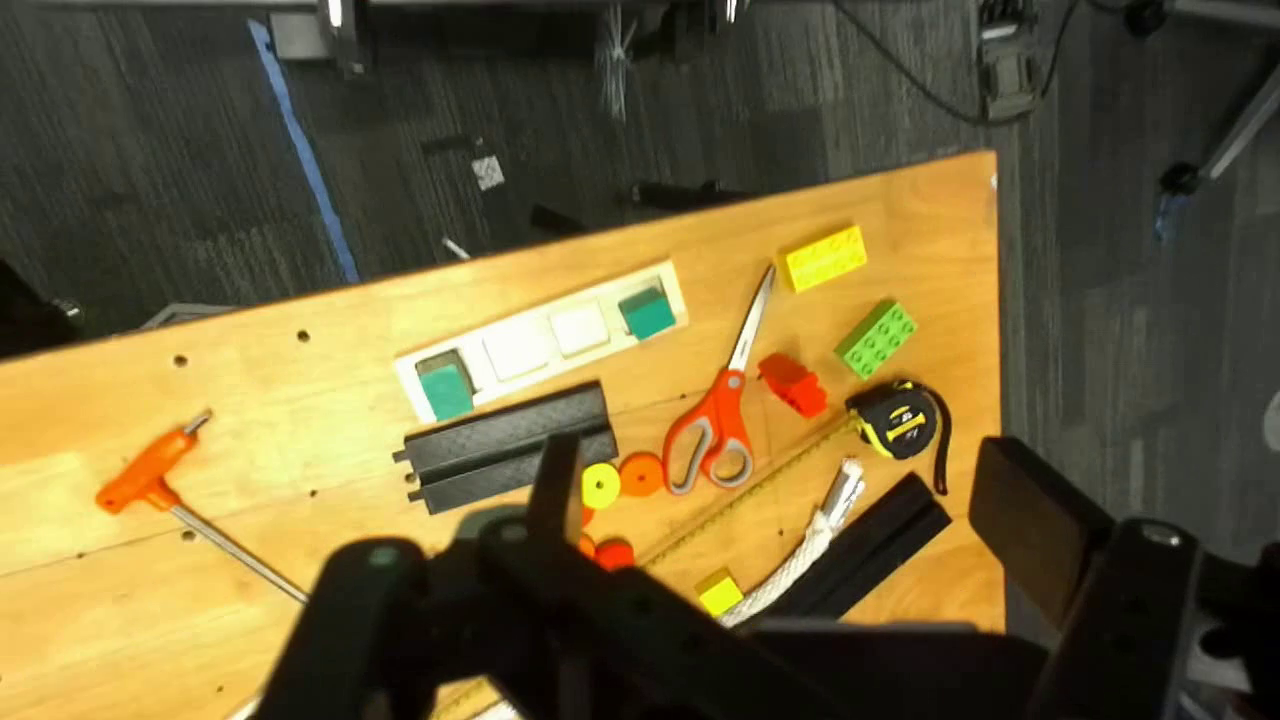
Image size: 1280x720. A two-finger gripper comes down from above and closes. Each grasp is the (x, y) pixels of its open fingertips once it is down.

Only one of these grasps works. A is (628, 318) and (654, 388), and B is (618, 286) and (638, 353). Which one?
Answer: B

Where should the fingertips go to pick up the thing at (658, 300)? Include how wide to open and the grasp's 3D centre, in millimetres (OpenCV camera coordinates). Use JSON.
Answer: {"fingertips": [[636, 283], [658, 342]], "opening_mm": 49, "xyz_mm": [3, -38, 552]}

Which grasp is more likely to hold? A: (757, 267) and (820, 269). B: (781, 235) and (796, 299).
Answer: B

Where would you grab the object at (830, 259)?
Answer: [[809, 225], [825, 286]]

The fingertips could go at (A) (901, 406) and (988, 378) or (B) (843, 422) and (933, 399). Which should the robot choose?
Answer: B

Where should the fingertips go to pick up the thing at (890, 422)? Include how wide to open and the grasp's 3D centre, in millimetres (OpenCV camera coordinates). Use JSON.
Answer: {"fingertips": [[867, 457], [923, 371]], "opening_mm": 86, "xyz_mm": [214, 43, 624]}

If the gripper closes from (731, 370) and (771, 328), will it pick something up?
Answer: No

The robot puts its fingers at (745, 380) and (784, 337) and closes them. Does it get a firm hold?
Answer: No

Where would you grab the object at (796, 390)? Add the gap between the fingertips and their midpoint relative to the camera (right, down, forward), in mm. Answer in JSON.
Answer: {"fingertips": [[766, 404], [813, 362]], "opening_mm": 51, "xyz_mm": [119, 16, 594]}

